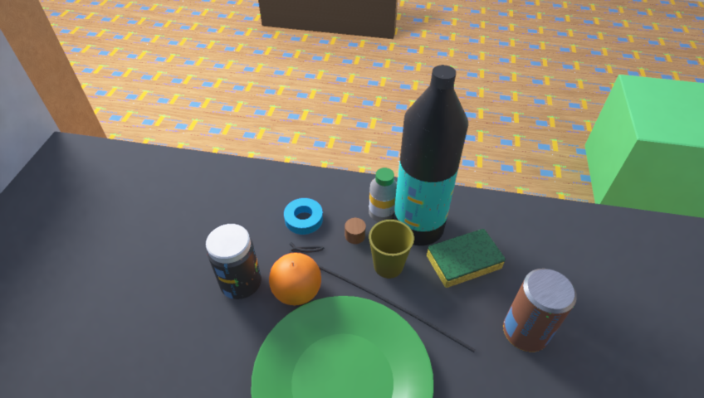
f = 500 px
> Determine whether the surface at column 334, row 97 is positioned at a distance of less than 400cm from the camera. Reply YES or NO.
YES
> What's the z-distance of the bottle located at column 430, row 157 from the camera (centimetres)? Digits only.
67.3
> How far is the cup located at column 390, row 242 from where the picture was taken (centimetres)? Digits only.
79.1
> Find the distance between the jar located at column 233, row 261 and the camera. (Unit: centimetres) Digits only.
68.4
